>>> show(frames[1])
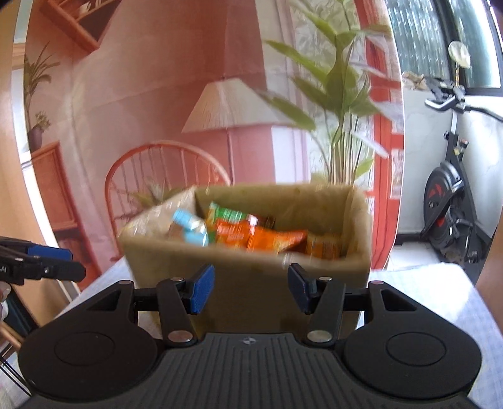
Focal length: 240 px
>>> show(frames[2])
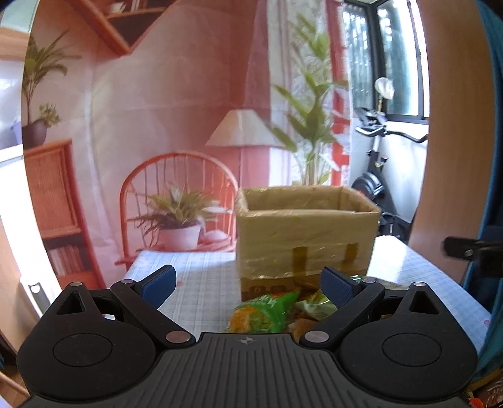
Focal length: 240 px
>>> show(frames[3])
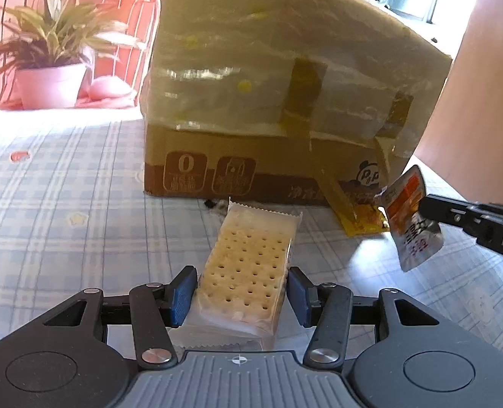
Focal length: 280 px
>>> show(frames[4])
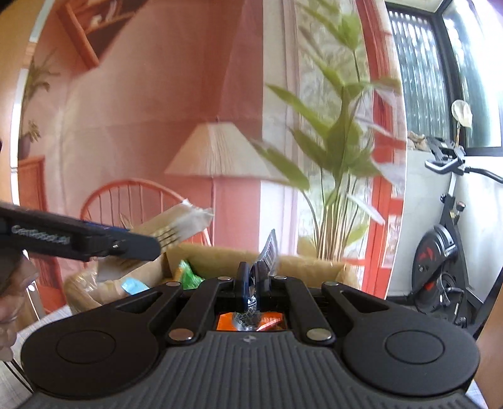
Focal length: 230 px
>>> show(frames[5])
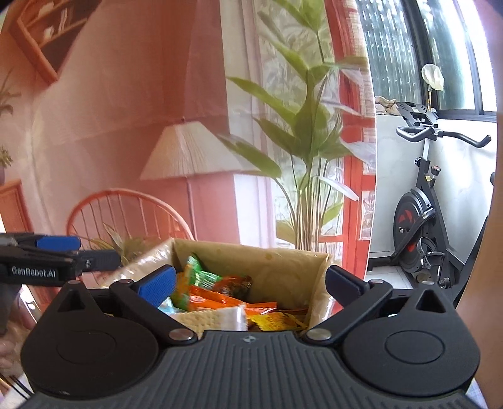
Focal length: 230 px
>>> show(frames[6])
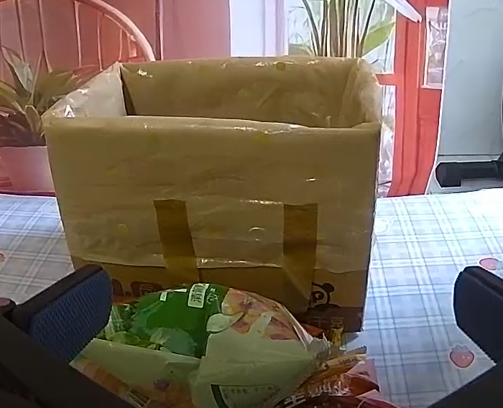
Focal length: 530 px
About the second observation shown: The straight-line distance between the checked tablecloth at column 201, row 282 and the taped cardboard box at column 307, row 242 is 11 in.
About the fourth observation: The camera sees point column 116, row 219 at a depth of 21 in.
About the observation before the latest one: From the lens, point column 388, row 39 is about 48 in away.
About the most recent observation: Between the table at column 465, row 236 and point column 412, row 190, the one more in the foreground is the table at column 465, row 236.
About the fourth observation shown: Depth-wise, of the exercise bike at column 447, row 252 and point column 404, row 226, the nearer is the exercise bike at column 447, row 252.
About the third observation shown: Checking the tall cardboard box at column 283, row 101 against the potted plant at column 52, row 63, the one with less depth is the tall cardboard box.
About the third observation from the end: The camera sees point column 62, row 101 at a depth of 18 in.
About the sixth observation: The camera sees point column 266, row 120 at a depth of 24 in.
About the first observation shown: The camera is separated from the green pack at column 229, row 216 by 14 in.
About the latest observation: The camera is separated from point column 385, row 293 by 22 in.
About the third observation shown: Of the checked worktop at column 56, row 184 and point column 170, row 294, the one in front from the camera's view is point column 170, row 294.
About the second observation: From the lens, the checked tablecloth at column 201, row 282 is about 22 in away.
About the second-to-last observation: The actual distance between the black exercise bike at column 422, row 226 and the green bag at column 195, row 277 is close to 45 in.
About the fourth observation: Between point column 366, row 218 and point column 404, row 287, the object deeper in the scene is point column 404, row 287.
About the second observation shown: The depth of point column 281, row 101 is 29 in.
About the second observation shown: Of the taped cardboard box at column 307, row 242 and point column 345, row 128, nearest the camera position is the taped cardboard box at column 307, row 242.
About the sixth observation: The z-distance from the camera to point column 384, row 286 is 22 in.
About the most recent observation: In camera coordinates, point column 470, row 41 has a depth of 65 in.
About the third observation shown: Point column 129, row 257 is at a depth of 8 in.
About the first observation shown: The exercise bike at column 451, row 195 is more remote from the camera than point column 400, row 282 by 18 in.
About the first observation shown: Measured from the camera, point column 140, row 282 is 11 in away.
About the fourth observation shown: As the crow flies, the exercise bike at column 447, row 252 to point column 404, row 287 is 23 in.
